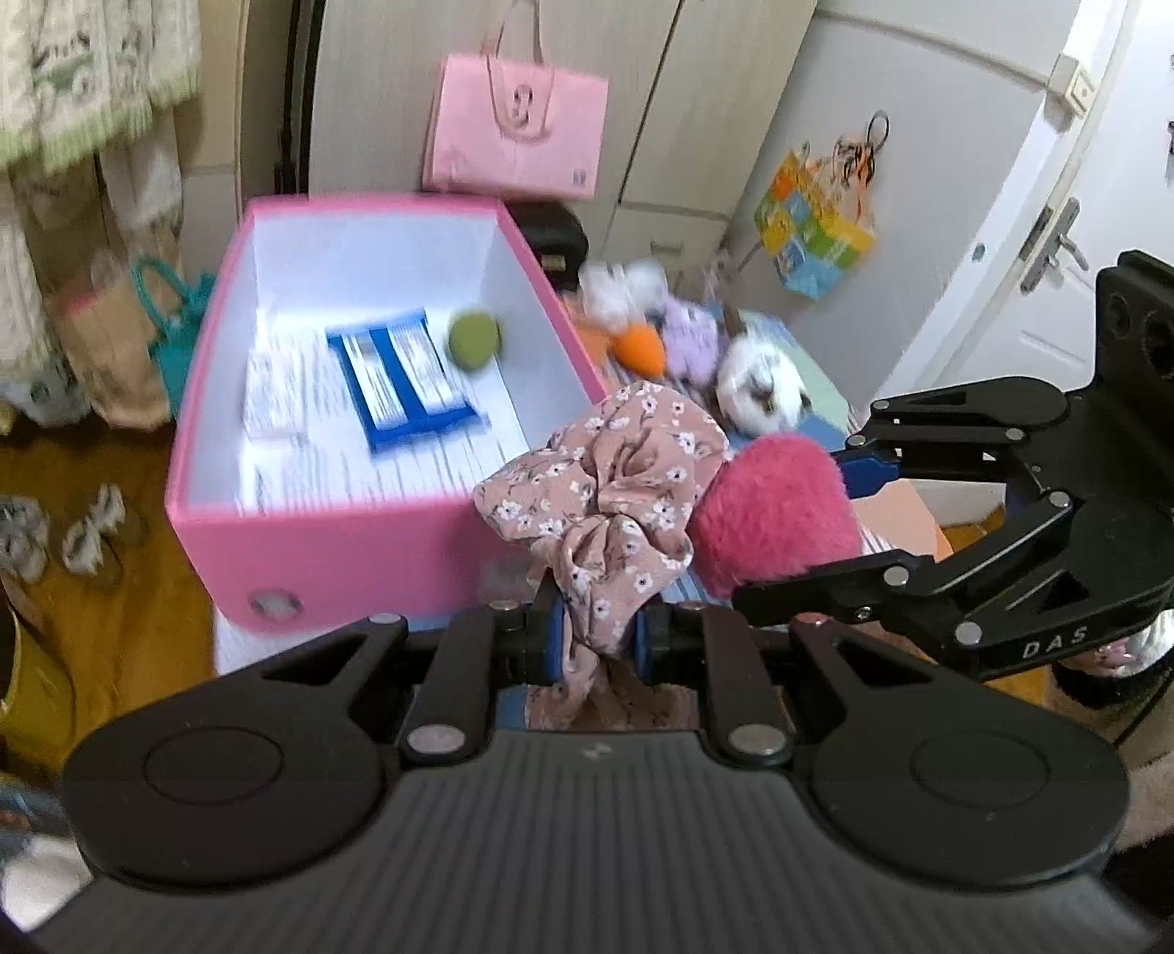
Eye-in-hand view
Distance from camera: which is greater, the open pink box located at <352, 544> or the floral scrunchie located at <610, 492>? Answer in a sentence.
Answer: Of the pair the open pink box located at <352, 544> and the floral scrunchie located at <610, 492>, the one farther out is the open pink box.
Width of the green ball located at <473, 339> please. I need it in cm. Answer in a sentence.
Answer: The estimated width of the green ball located at <473, 339> is 4.3 cm.
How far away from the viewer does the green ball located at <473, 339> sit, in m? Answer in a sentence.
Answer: The z-distance from the camera to the green ball located at <473, 339> is 0.403 m.
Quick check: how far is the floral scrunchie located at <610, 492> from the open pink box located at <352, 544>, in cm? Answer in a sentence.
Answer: Measured in 3D, the distance from the floral scrunchie located at <610, 492> to the open pink box located at <352, 544> is 10.9 cm.
